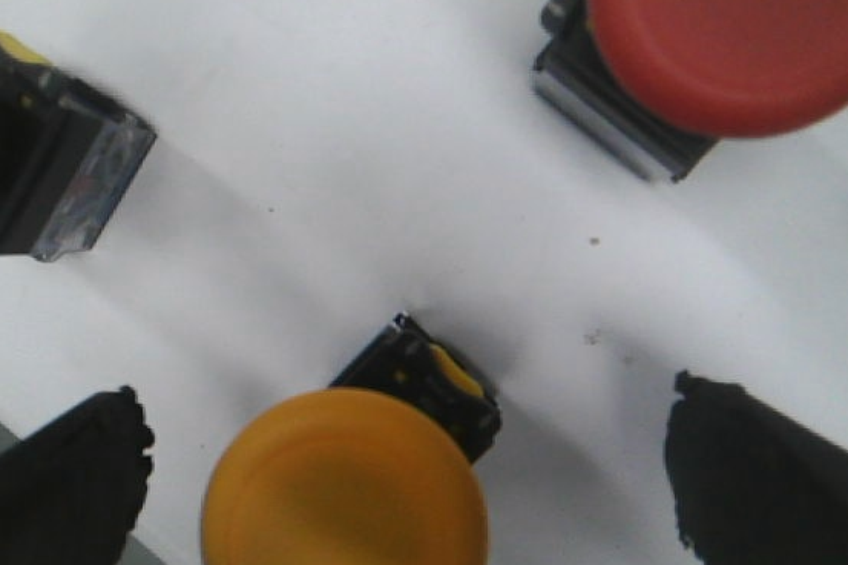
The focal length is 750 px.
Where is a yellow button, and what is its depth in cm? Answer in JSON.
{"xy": [345, 527], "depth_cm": 9.7}
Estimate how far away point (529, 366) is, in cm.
16.8
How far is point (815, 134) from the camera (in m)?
0.159
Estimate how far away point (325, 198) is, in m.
0.171
